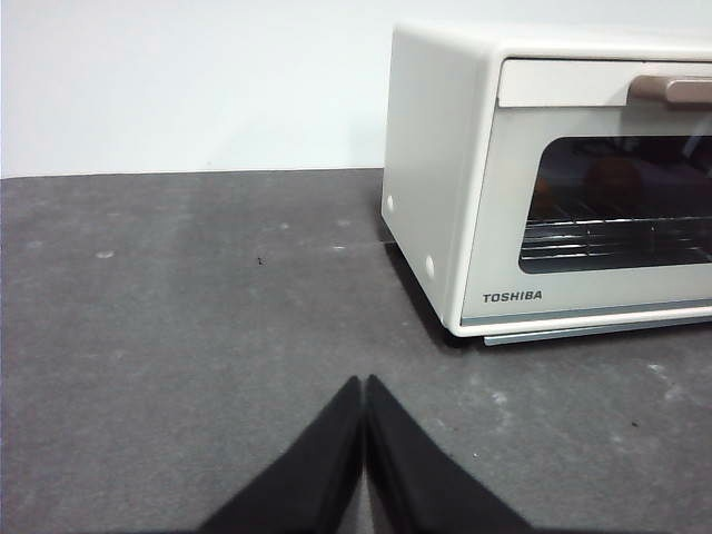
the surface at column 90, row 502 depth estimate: 25cm.
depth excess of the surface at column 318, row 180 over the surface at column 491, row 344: 36cm.
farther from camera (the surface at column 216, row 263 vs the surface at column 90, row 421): The surface at column 216, row 263.
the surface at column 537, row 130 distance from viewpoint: 28cm.
